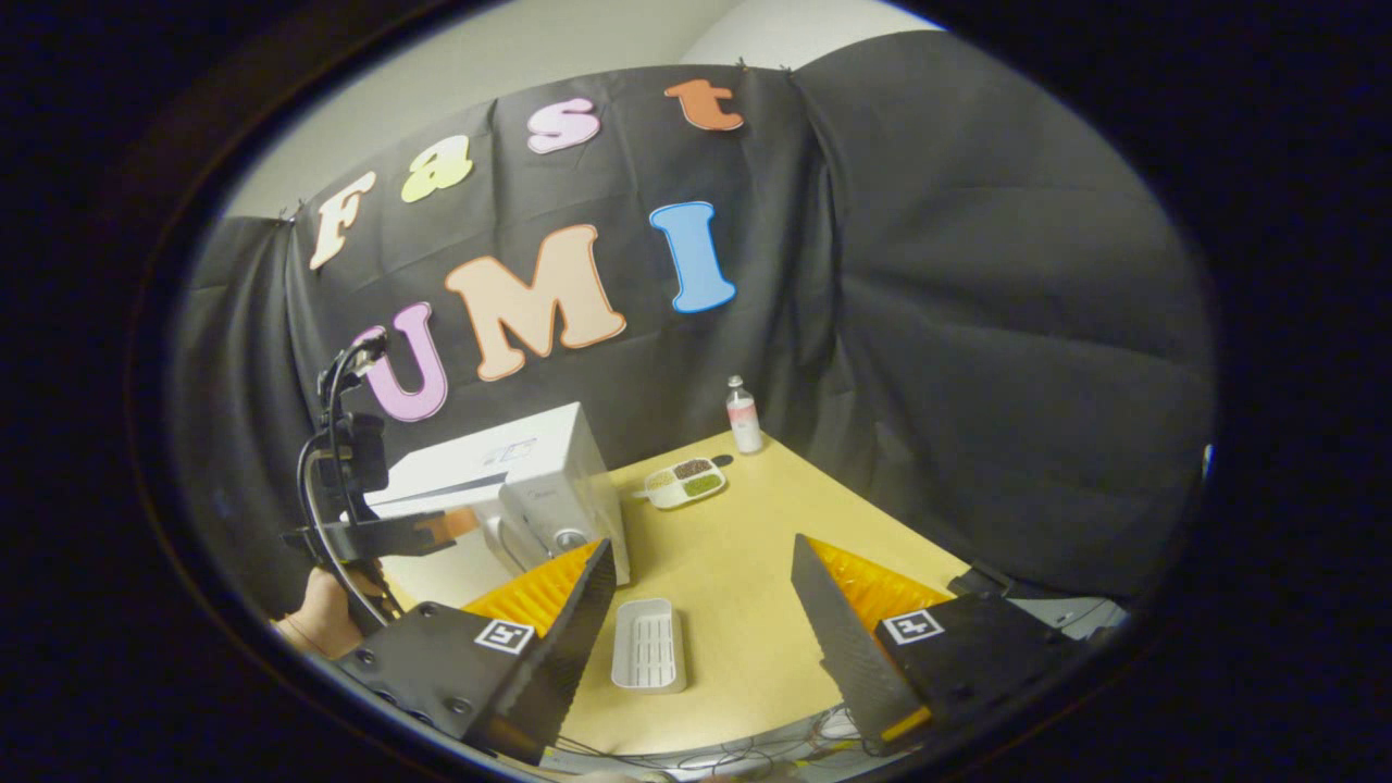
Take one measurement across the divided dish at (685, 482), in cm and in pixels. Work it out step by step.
Physical size ~ 16.3 cm
Opposite edges: (646, 497), (721, 470)
Apparent size = sqrt((721 - 646)**2 + (497 - 470)**2) = 80 px
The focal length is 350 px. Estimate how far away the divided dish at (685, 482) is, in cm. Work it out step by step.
Depth = focal length * physical size / apparent size = 350 * 16.3 / 80 = 71.3 cm
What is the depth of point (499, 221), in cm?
61.7
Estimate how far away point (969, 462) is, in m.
0.633
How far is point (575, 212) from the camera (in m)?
0.662
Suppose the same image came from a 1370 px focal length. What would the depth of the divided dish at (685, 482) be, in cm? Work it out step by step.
Depth = focal length * physical size / apparent size = 1370 * 16.3 / 80 = 279.1 cm
